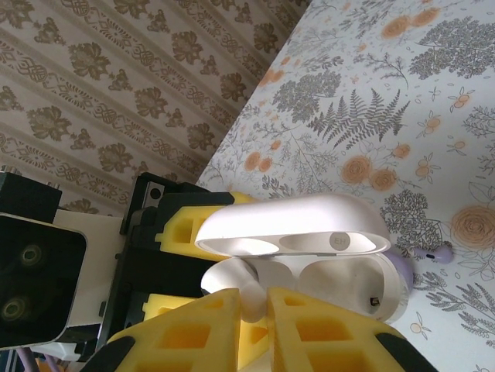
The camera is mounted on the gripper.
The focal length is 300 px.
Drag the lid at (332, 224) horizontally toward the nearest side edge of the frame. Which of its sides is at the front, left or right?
right
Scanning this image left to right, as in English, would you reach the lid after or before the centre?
after
